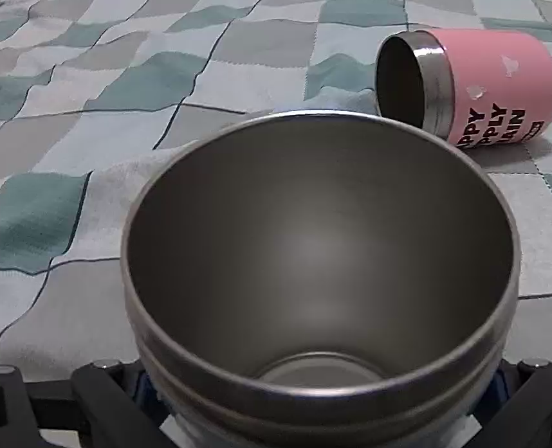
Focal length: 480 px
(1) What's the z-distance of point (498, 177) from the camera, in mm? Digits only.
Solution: 276
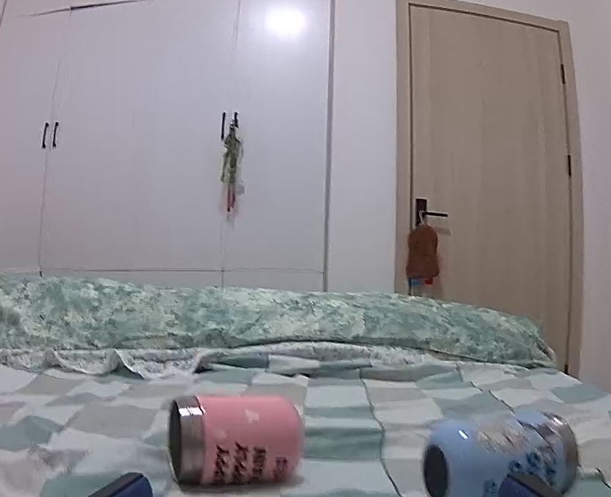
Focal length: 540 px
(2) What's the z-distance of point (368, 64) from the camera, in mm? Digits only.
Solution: 2416
